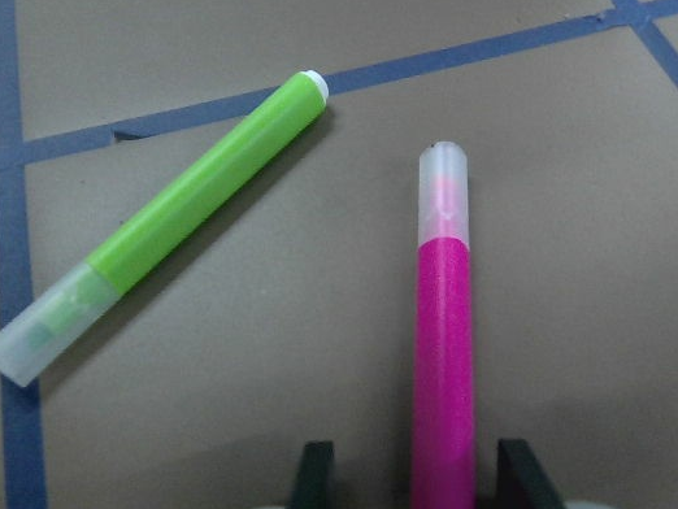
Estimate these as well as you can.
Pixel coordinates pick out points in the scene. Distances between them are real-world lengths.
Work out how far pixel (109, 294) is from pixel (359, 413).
roughly 7.9 cm
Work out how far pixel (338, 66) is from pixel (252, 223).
roughly 7.4 cm
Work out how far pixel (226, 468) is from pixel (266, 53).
roughly 15.2 cm
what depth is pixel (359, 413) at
roughly 16.6 cm
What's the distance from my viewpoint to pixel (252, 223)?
roughly 19.7 cm
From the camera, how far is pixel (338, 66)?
roughly 22.9 cm
